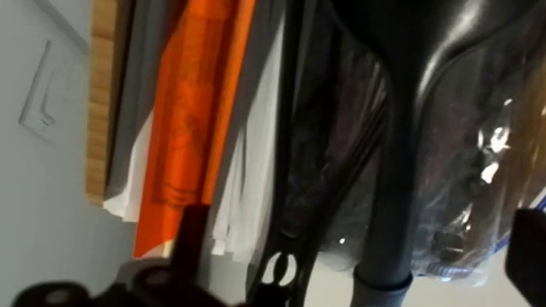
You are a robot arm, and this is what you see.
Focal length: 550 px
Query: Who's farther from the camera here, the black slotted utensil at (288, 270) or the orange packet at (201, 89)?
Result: the black slotted utensil
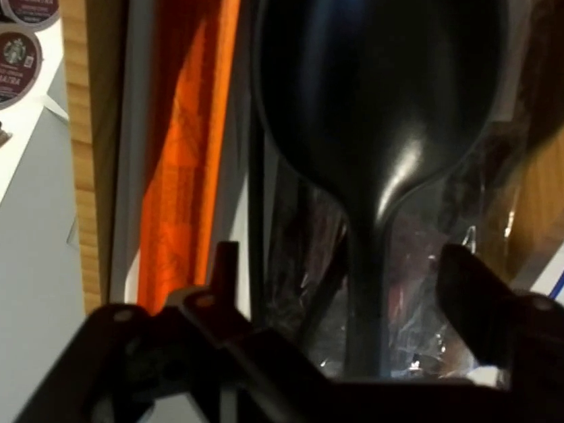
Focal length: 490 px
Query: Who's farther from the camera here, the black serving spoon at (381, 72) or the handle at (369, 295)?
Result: the handle
